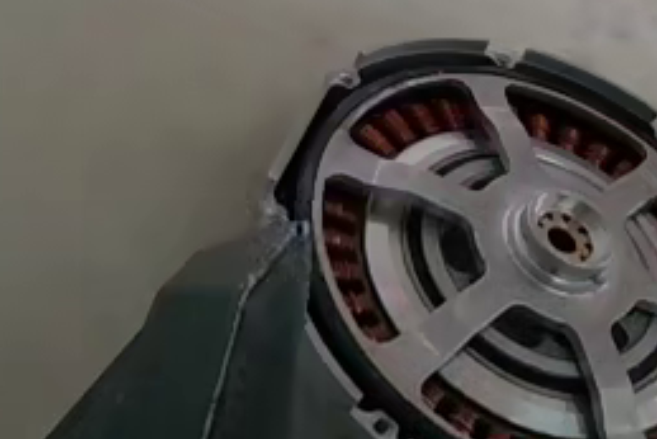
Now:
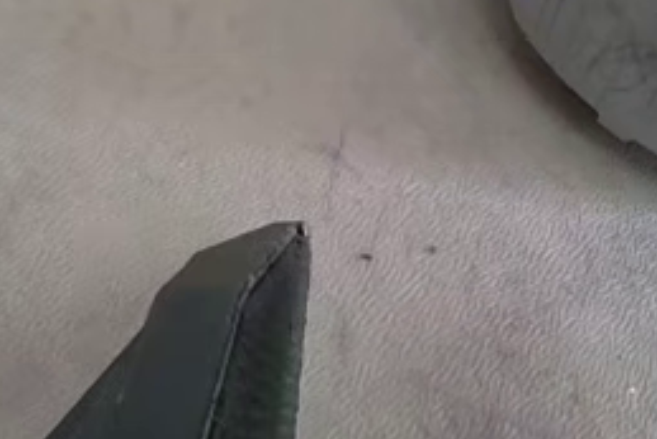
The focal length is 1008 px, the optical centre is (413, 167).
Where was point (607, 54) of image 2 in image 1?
moved
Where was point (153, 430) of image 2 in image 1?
on the gripper
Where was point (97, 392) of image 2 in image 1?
on the gripper
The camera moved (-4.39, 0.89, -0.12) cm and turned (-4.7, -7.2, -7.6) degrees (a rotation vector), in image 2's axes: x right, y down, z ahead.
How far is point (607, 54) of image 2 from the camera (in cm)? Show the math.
Match in image 1: it moved, so can't triangulate
Estimated depth ≈ 13.8 cm
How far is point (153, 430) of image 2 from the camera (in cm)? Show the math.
Match in image 1: it moves with the camera, so can't triangulate
Estimated depth ≈ 6.8 cm
